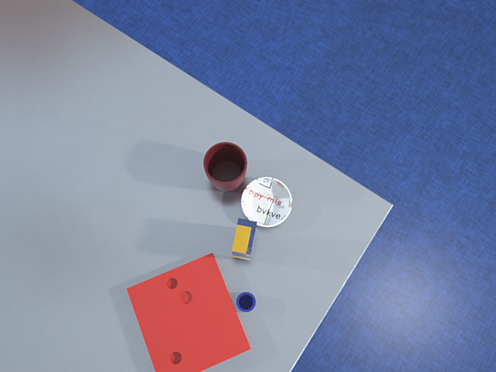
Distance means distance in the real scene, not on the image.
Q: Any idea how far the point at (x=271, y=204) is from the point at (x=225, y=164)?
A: 10.8 cm
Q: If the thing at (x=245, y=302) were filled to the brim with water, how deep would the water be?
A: 1.6 cm
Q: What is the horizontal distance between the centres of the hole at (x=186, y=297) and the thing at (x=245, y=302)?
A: 9.8 cm
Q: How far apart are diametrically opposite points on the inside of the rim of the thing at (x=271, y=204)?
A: 8.3 cm
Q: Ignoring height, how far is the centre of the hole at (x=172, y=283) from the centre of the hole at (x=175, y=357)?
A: 11.6 cm
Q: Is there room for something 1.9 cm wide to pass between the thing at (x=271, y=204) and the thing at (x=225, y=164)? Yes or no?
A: No
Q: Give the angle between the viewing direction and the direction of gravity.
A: 15°
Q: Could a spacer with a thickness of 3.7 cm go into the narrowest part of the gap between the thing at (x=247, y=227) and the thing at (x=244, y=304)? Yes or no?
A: Yes
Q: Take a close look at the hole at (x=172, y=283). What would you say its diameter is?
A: 1.8 cm
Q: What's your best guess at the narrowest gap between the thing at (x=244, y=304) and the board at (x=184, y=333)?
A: 0.4 cm
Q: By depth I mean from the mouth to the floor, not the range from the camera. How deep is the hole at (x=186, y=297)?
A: 0.4 cm
